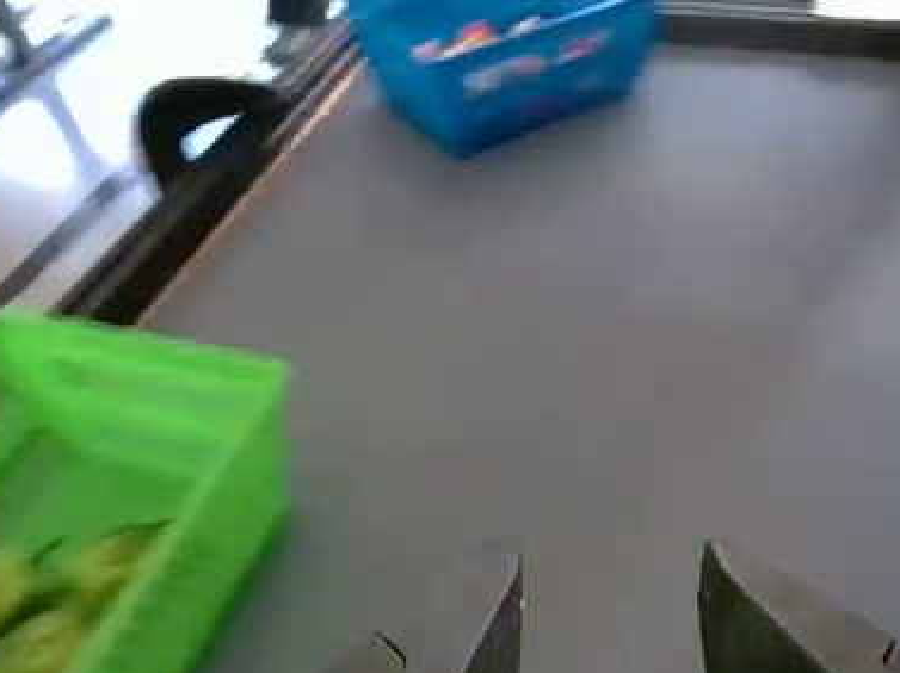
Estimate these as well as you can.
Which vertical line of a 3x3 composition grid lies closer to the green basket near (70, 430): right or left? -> left
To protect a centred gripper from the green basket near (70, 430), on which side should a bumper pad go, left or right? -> left
